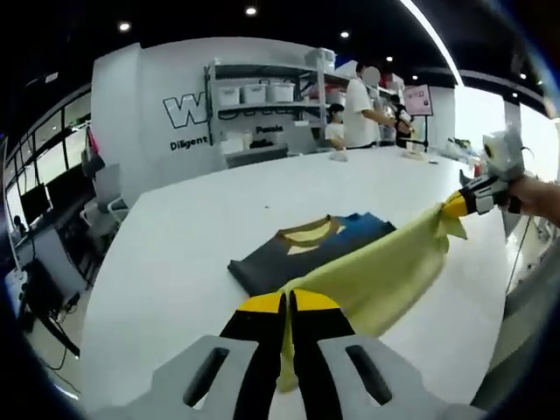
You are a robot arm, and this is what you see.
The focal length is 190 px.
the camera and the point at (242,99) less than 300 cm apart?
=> yes
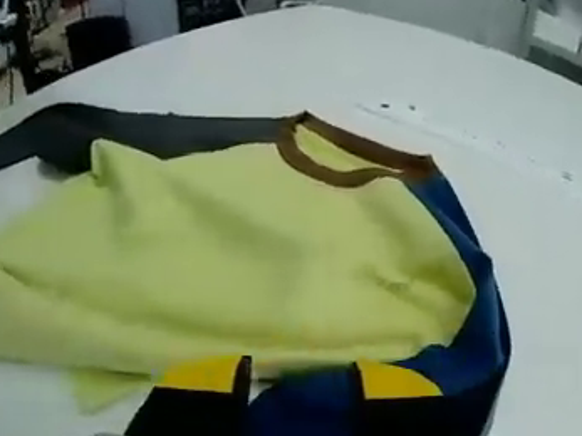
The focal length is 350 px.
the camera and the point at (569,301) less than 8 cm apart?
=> no
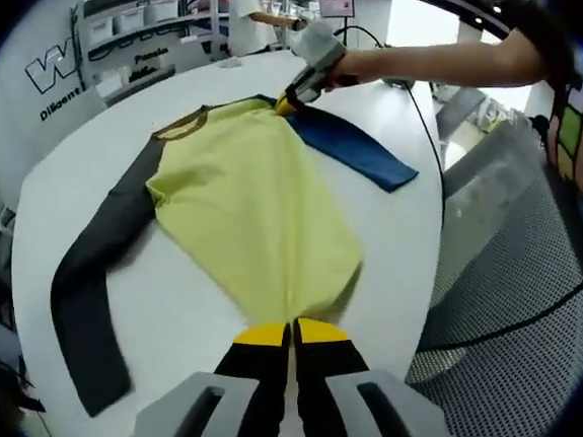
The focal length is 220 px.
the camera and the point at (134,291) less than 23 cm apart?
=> yes
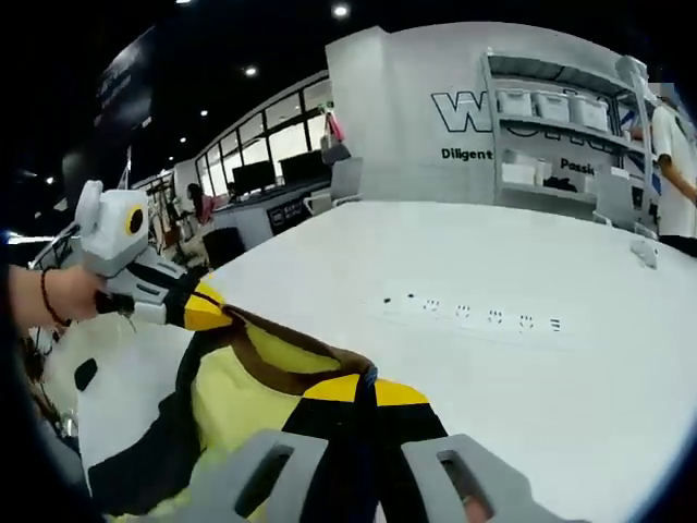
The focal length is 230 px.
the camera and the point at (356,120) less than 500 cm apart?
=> yes
